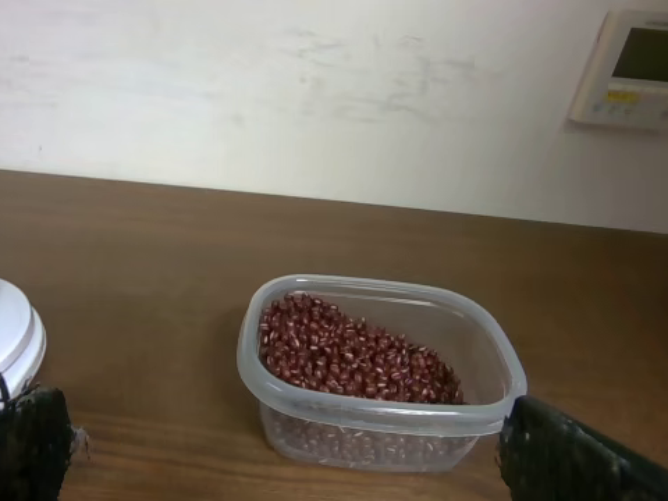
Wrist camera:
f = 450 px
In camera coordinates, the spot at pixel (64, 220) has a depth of 19.0 inches.
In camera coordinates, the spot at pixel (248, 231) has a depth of 20.4 inches.
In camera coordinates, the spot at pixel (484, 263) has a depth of 20.7 inches.
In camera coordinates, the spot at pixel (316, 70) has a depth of 21.8 inches.
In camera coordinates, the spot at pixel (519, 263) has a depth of 21.2 inches.
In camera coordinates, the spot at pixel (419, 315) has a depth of 12.9 inches.
